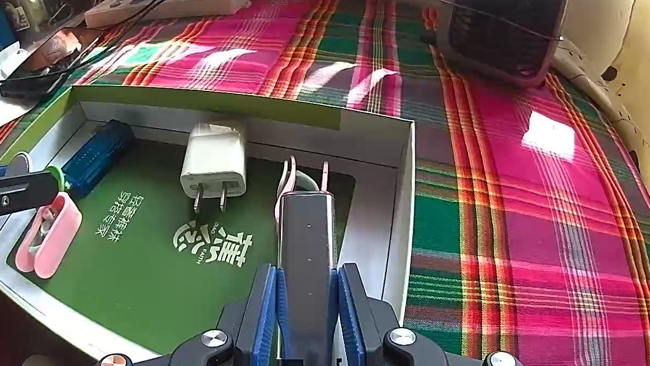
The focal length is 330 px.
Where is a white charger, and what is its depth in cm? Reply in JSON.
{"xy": [213, 166], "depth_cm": 16.0}
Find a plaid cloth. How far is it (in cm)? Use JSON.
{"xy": [543, 258], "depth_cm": 14.8}
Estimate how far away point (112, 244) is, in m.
0.15
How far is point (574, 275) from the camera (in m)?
0.14
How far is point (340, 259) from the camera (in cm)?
15.0
